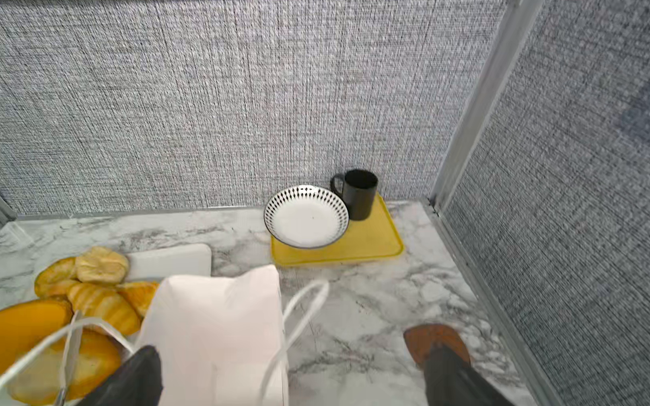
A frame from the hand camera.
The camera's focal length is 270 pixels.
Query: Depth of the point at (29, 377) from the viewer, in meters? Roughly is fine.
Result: 0.33
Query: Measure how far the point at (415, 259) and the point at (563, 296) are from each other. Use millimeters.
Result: 242
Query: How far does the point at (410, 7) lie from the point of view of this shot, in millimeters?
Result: 524
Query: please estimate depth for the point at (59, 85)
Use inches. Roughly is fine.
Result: 19
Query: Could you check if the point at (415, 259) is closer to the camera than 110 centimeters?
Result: yep
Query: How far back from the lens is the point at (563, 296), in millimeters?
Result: 505
